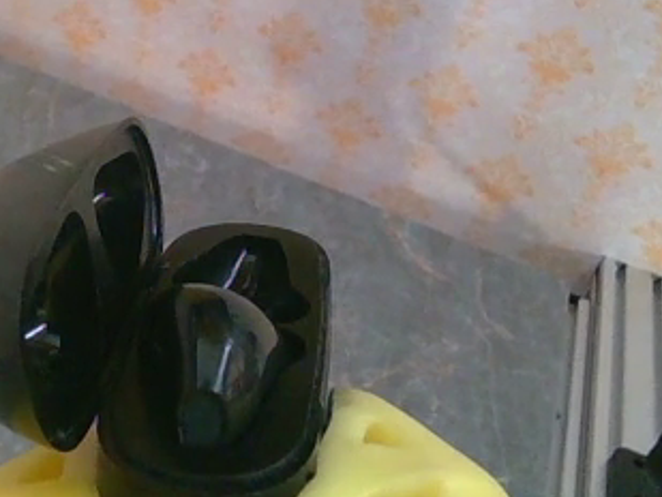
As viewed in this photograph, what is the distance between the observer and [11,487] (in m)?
0.07

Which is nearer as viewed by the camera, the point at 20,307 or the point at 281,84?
the point at 20,307

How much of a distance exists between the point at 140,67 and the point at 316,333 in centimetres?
76.2

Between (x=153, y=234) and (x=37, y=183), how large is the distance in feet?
0.09

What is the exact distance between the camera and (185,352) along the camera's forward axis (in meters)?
0.07

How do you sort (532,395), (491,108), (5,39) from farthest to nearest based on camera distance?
(5,39)
(491,108)
(532,395)

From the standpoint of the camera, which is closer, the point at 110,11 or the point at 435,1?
the point at 435,1

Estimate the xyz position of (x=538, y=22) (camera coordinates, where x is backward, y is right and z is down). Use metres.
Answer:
(-0.680, 0.161, -0.178)

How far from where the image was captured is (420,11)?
69.9 cm

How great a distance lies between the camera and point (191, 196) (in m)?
0.70

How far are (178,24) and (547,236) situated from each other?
38.4cm

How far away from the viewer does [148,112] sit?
0.83 meters

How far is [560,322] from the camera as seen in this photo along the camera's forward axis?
700 mm

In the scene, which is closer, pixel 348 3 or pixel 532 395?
pixel 532 395

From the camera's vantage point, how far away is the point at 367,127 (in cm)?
77.5

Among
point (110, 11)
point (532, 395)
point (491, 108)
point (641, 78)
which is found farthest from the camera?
point (110, 11)

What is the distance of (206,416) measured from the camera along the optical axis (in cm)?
7.0

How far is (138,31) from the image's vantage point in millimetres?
782

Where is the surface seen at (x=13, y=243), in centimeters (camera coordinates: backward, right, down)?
(-6.9, -2.7, 0.0)

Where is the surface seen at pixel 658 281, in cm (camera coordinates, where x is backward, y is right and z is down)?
(-77.2, 27.2, 2.5)

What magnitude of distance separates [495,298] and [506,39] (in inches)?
8.15

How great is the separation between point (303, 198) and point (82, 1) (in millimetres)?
296

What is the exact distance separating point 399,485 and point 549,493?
53.0 cm
